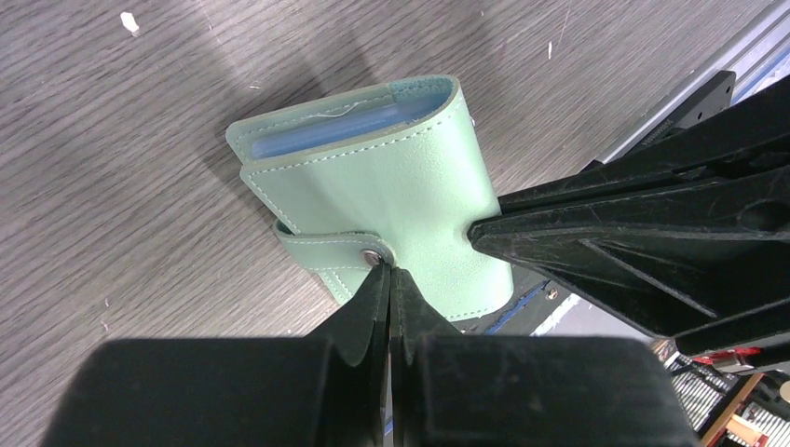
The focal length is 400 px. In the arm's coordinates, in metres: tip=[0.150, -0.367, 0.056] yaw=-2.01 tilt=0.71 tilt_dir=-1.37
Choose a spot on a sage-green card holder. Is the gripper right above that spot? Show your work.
Sage-green card holder: pixel (363, 169)
Spot straight below the gripper: (334, 230)
Error right in the picture ≈ -0.012 m, ignoring height (the point only appears right of the landing spot because of the viewpoint)
Error up in the picture ≈ 0.044 m
Picture right, in the arm's axes = (cos(yaw), sin(yaw)) = (cos(-2.01), sin(-2.01)) = (-0.425, -0.905)
Picture up, in the arm's axes = (-sin(yaw), cos(yaw)) = (0.905, -0.425)
Move = error right · picture right + error up · picture up = -0.012 · (-0.425, -0.905) + 0.044 · (0.905, -0.425) = (0.045, -0.008) m
New position = tip + move = (0.150, -0.367) + (0.045, -0.008) = (0.195, -0.375) m
Distance to move = √(0.045² + (-0.008)²) = 0.046 m
Lined up (within 0.02 m)? 0.046 ≥ 0.02, so no
